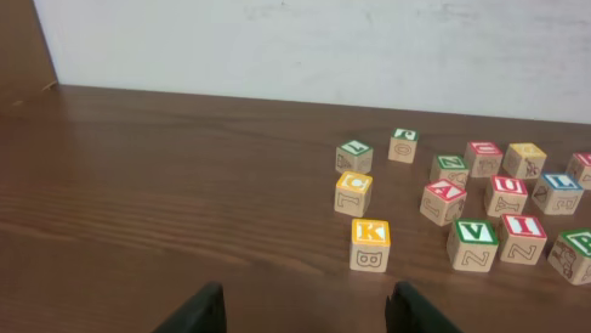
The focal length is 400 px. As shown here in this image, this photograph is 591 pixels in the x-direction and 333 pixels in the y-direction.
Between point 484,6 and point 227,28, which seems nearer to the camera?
point 484,6

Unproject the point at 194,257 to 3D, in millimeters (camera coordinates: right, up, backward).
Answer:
(-86, -77, -337)

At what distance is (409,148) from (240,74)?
304 mm

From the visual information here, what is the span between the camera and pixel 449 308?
0.292m

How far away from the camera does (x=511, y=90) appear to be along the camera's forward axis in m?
0.561

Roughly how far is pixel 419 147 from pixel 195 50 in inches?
14.61

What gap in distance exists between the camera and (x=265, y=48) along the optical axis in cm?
59.6

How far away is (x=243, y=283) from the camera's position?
31.2cm

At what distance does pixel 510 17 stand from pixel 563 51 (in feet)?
0.293

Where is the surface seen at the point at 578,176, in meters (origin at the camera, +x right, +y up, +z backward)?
(0.307, -0.011, -0.418)

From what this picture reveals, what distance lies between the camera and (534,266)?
1.070 feet

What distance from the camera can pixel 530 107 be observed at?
0.568 metres

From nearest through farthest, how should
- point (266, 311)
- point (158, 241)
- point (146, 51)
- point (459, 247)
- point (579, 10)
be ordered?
point (266, 311) < point (459, 247) < point (158, 241) < point (579, 10) < point (146, 51)

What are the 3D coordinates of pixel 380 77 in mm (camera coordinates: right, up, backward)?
(127, 133, -587)

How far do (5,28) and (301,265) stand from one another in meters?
0.583

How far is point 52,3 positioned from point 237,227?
0.522 m

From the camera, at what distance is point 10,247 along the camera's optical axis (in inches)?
13.63

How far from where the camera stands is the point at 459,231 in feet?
1.044

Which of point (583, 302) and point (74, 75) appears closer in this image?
point (583, 302)

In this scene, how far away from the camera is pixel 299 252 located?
34.2cm

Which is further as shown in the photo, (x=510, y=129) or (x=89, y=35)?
(x=89, y=35)

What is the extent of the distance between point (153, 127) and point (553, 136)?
1.812 feet

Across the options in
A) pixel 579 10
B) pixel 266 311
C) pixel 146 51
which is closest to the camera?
pixel 266 311
